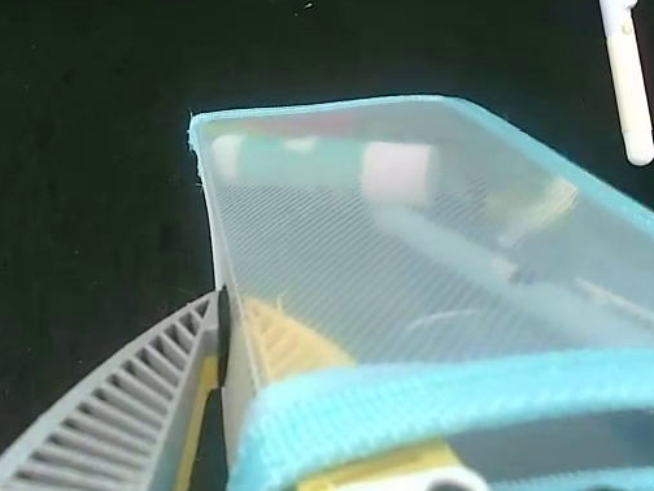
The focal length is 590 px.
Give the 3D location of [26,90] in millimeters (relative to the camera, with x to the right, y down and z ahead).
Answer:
(-147, -76, 278)

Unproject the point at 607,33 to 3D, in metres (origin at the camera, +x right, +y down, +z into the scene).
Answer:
(0.139, -0.106, 0.302)

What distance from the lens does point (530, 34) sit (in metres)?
0.30

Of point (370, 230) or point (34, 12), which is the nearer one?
point (370, 230)

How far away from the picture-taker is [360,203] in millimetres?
217

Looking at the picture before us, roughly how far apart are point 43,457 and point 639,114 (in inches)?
11.73

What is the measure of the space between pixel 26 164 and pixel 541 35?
0.26 m

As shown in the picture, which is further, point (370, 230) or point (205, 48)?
point (205, 48)

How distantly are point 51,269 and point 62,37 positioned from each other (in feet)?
0.39

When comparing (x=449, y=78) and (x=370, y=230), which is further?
(x=449, y=78)

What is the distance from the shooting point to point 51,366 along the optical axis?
254mm

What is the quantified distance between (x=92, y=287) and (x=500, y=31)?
23.2cm

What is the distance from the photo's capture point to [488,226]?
0.694ft

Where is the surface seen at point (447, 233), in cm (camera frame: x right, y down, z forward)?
(4.2, -0.4, 20.9)

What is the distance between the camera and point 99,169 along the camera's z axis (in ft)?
0.89

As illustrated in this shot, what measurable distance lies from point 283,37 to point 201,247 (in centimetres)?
11.3

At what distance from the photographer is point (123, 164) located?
273 millimetres

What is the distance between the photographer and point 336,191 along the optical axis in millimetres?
221

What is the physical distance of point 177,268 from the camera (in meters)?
0.27

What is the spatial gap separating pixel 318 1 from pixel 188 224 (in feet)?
0.43

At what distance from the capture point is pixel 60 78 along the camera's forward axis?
11.02 inches
